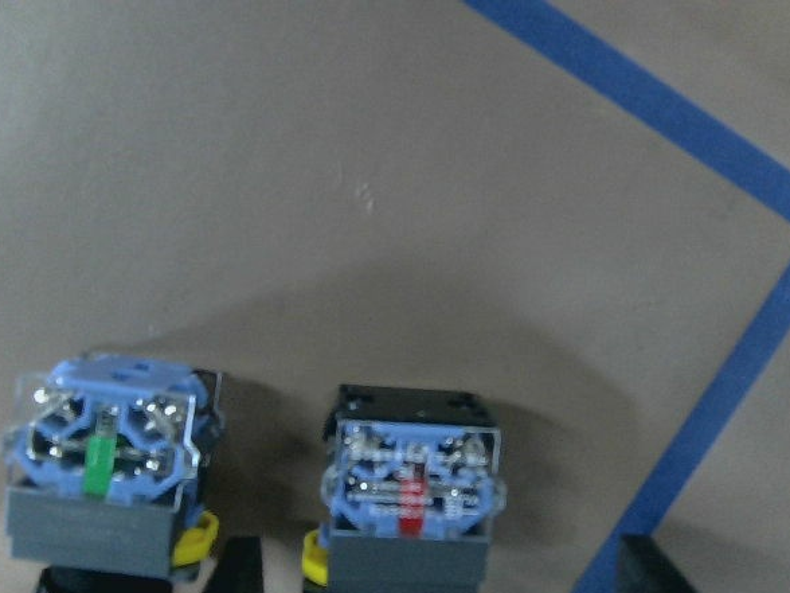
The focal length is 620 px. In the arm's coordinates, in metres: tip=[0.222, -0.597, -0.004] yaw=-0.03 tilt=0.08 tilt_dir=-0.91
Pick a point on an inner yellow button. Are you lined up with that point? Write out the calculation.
Inner yellow button: at (316, 561)
Spot straight below the gripper: (442, 548)
Gap right in the image ≈ -0.029 m
Gap up in the image ≈ 0.014 m, ignoring height (the point only appears below the landing spot because of the viewpoint)
Image right, in the arm's axes = (cos(yaw), sin(yaw)) = (cos(-0.03), sin(-0.03)) = (1.000, -0.030)
Image up, in the arm's axes = (-sin(yaw), cos(yaw)) = (0.030, 1.000)
Move = gap right · image right + gap up · image up = -0.029 · (1.000, -0.030) + 0.014 · (0.030, 1.000) = (-0.029, 0.015) m
Goal = tip + move = (0.222, -0.597) + (-0.029, 0.015) = (0.193, -0.582) m
Length of the move = √((-0.029)² + 0.015²) = 0.033 m
Lined up (within 0.02 m)? 0.033 ≥ 0.02, so no
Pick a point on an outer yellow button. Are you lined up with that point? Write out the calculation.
Outer yellow button: at (195, 541)
Spot straight below the gripper: (442, 548)
Gap right in the image ≈ -0.055 m
Gap up in the image ≈ 0.019 m
Image right, in the arm's axes = (cos(yaw), sin(yaw)) = (cos(-0.03), sin(-0.03)) = (1.000, -0.030)
Image up, in the arm's axes = (-sin(yaw), cos(yaw)) = (0.030, 1.000)
Move = gap right · image right + gap up · image up = -0.055 · (1.000, -0.030) + 0.019 · (0.030, 1.000) = (-0.054, 0.021) m
Goal = tip + move = (0.222, -0.597) + (-0.054, 0.021) = (0.168, -0.576) m
Length of the move = √((-0.054)² + 0.021²) = 0.058 m
Lined up (within 0.02 m)? 0.058 ≥ 0.02, so no
